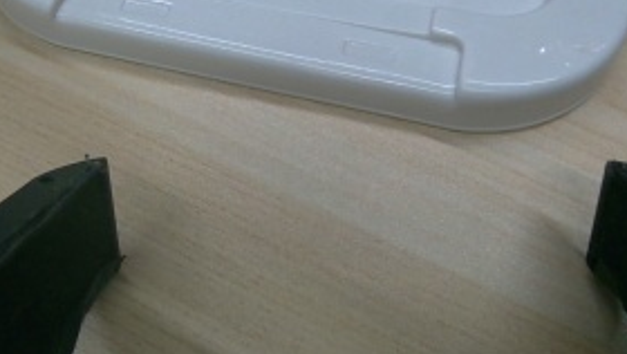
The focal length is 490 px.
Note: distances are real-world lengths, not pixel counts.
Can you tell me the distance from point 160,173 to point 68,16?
0.04 m

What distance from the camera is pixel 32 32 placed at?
117mm

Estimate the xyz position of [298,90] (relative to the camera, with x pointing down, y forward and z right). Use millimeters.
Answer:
(-20, 111, -3)

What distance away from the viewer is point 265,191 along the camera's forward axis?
0.10m

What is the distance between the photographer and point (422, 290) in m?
0.10

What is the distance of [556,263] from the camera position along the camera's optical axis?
98mm

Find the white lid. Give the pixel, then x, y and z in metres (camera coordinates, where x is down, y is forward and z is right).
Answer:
(316, 43), at (-0.030, 0.107, 0.001)

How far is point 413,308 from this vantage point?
0.10 meters

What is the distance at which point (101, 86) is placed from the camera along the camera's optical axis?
0.376ft

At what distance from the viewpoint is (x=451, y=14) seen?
10.8cm

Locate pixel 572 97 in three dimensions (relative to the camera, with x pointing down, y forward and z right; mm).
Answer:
(-18, 107, 57)

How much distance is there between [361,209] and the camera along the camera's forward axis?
10.3 centimetres

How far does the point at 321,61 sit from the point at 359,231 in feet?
0.12

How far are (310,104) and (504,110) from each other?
43 mm

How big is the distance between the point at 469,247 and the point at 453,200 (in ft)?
0.03
